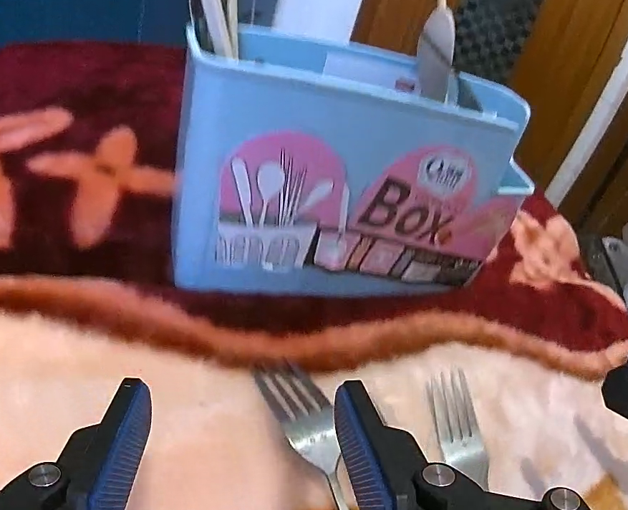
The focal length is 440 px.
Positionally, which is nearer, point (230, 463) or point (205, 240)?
point (230, 463)

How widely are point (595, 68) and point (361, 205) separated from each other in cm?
147.1

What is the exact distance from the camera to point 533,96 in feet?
4.249

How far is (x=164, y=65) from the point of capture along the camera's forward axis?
0.369 meters

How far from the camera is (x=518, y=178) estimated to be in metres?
0.241

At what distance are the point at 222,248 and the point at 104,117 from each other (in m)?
0.171

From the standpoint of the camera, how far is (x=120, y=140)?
0.266 m

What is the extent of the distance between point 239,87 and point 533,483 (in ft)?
0.716

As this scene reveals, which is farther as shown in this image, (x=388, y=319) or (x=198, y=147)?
(x=388, y=319)

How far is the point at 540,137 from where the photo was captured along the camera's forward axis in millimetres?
1366

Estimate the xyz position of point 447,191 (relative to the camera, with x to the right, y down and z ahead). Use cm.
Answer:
(6.2, -2.9, 19.8)

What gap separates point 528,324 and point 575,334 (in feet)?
0.163

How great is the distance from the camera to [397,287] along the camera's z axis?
239mm

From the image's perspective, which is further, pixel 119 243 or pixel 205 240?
pixel 119 243

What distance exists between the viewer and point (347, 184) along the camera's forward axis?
0.180m

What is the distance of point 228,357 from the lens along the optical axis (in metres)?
0.179

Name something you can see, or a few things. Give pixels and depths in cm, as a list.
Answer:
- fork [300,415]: 16.3 cm

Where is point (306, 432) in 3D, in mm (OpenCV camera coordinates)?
(-1, 67, 157)
